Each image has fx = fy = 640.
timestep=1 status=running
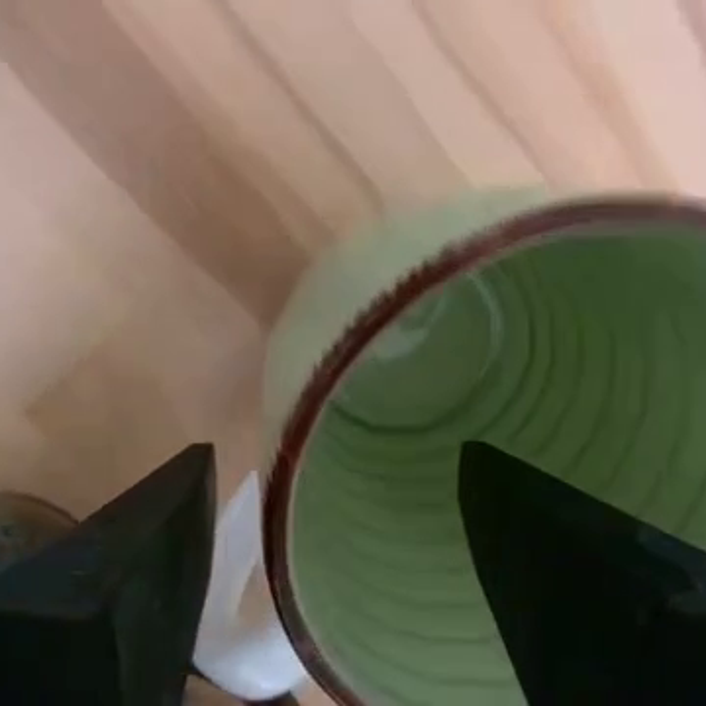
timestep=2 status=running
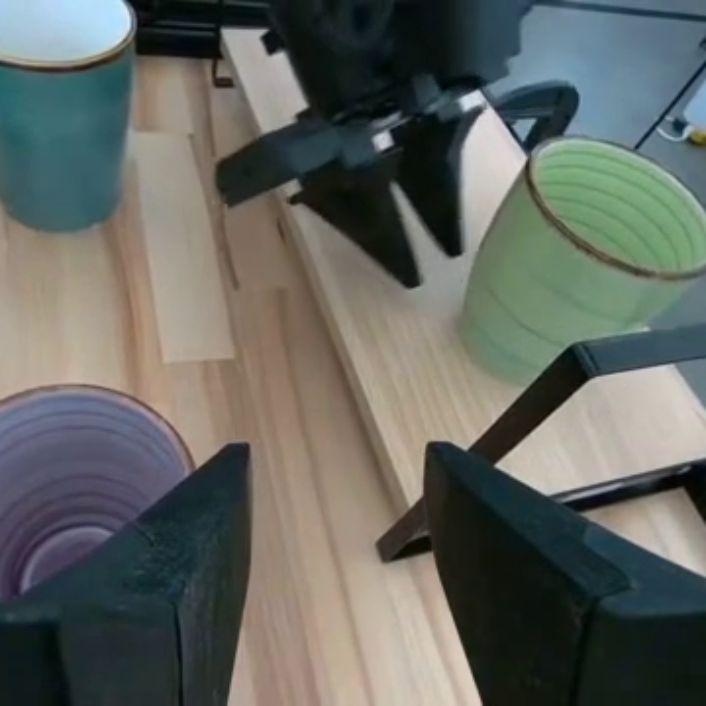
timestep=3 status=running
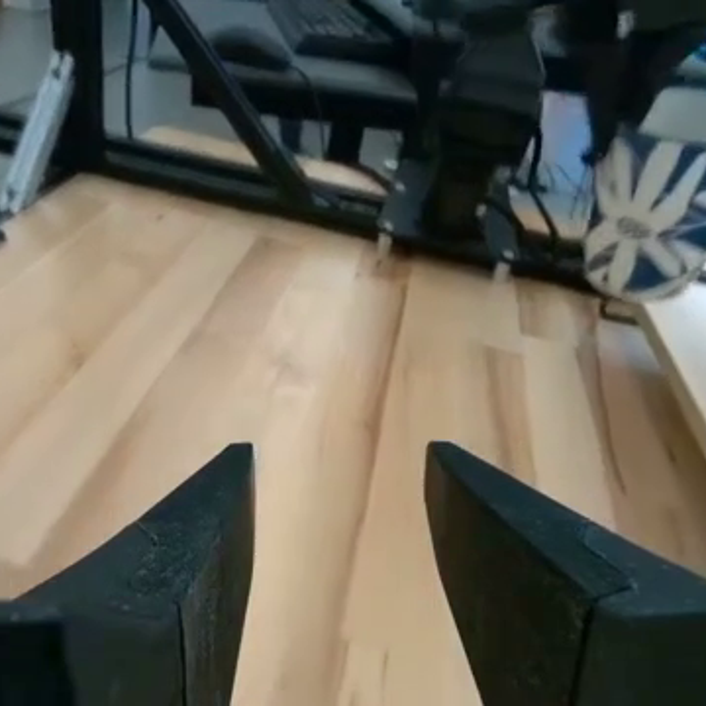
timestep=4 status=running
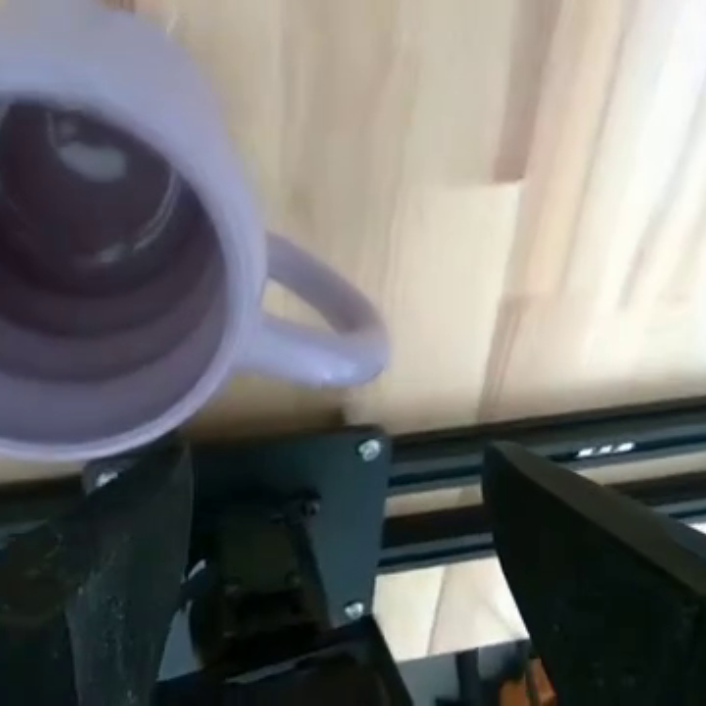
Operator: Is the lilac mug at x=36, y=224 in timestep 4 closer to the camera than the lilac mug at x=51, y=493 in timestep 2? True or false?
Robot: True.
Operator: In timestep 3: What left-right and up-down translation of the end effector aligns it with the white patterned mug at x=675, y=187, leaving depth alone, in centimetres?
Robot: 20.3 cm right, then 2.1 cm up.
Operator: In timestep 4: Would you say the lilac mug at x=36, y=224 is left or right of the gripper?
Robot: Left.
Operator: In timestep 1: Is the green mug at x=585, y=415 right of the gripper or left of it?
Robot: Right.
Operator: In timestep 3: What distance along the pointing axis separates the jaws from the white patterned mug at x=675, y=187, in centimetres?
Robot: Approximately 26.4 cm.
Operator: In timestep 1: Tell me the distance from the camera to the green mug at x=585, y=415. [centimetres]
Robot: Approximately 12.7 cm.
